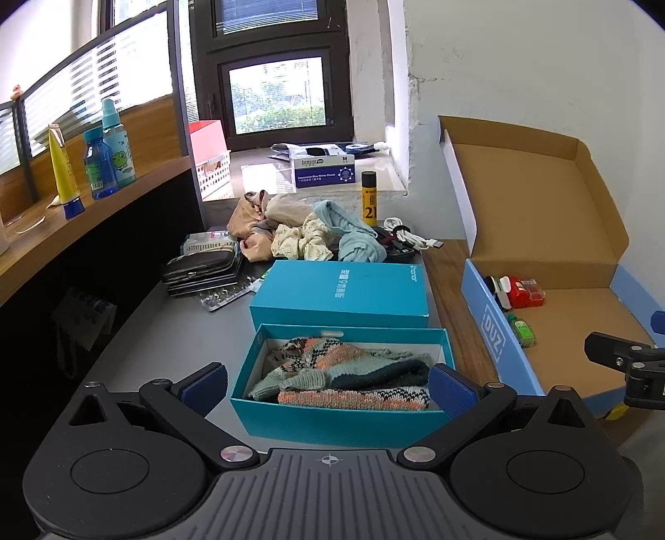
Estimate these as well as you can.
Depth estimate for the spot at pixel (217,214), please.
about 62.1 cm
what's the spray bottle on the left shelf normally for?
spraying liquid
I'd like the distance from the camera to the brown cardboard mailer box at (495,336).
about 30.1 cm
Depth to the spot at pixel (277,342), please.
about 26.8 cm
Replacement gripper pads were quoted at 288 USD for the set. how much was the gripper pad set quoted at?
288 USD
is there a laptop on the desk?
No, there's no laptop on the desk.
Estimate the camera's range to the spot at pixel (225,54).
about 110.7 cm
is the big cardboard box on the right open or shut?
It's open, with its lid tipped back.
